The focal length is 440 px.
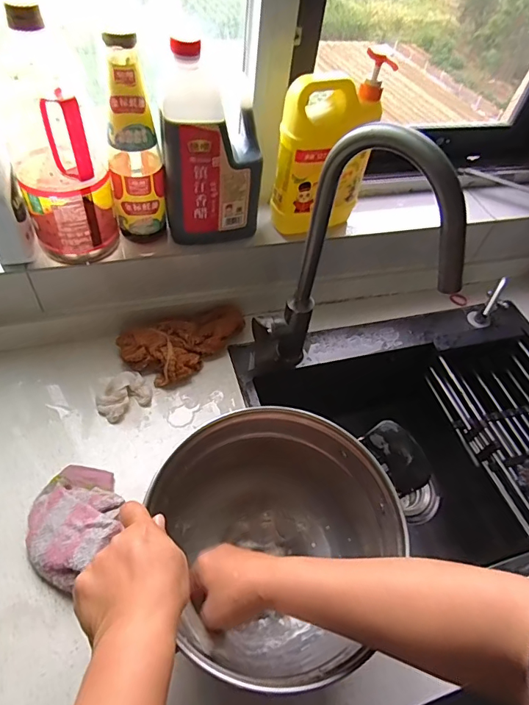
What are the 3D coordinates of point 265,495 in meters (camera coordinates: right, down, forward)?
(0.001, 0.185, 0.571)

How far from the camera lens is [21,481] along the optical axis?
57.7 centimetres

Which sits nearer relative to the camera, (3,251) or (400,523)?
(400,523)

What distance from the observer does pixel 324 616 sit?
35.0 centimetres

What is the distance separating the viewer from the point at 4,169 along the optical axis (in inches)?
21.62

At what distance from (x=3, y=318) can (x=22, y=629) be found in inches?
16.37

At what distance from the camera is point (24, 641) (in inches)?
18.76

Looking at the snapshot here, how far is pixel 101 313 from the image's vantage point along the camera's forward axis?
0.737m

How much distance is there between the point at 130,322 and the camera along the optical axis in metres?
0.760

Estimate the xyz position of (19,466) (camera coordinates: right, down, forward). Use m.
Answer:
(-0.326, 0.151, 0.588)

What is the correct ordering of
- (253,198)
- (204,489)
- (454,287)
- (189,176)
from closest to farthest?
1. (454,287)
2. (204,489)
3. (189,176)
4. (253,198)

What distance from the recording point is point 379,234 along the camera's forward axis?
77.1 cm

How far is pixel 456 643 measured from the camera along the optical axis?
291 mm

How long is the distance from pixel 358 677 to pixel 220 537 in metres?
0.212

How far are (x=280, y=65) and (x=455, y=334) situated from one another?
1.814ft

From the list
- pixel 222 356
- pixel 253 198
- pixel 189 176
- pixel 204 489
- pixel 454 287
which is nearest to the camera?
pixel 454 287

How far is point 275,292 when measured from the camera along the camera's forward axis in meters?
0.778

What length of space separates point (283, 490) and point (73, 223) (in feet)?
1.461

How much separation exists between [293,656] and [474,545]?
67.0 centimetres

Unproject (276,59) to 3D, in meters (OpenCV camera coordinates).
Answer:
(0.016, -0.398, 0.600)

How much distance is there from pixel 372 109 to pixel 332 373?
62.3cm

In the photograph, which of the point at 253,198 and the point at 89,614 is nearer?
the point at 89,614

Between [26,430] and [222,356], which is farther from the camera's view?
[222,356]
